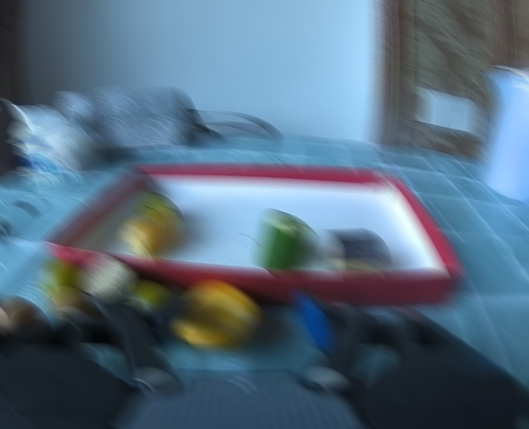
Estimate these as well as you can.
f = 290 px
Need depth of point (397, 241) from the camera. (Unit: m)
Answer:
0.267 m
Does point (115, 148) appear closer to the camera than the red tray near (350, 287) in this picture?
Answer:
no
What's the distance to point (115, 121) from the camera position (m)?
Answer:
0.517 m
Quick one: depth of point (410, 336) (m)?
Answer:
0.071 m
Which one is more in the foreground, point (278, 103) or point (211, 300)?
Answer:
point (211, 300)
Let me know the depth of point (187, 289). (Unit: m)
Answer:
0.183 m
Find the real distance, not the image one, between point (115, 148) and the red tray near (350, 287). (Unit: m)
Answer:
0.519 m
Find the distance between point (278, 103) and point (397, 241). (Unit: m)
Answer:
0.593 m
